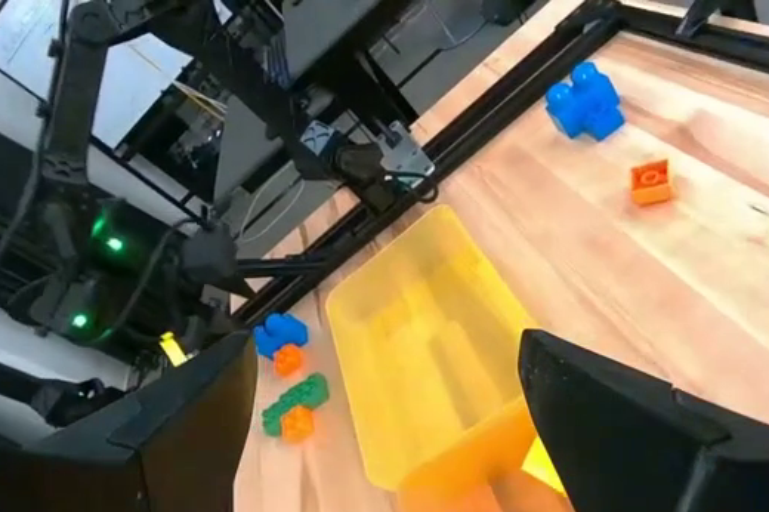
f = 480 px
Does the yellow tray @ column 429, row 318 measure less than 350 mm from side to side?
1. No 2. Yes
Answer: 2
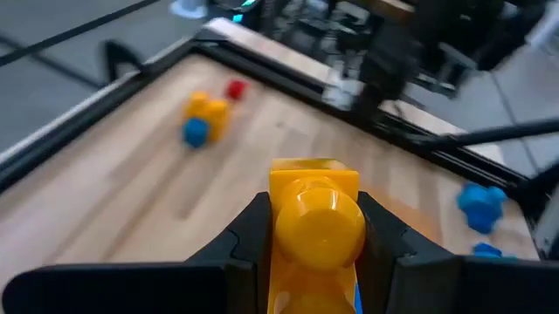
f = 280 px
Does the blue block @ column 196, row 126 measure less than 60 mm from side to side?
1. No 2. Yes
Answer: 2
